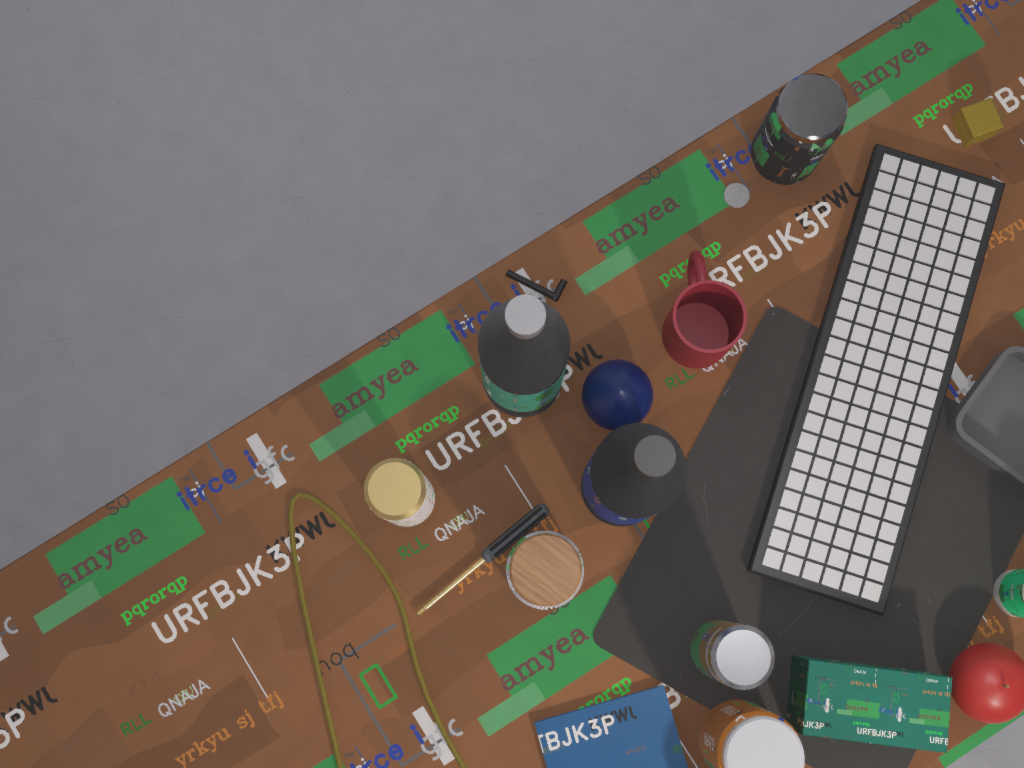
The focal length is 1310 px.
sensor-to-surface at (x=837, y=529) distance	4.0 feet
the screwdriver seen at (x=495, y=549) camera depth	4.0 feet
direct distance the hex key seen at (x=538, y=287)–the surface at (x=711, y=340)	0.6 feet
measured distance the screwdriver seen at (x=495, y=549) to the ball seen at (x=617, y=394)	0.6 feet
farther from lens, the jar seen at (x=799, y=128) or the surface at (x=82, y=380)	The surface at (x=82, y=380)
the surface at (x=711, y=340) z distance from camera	4.1 feet
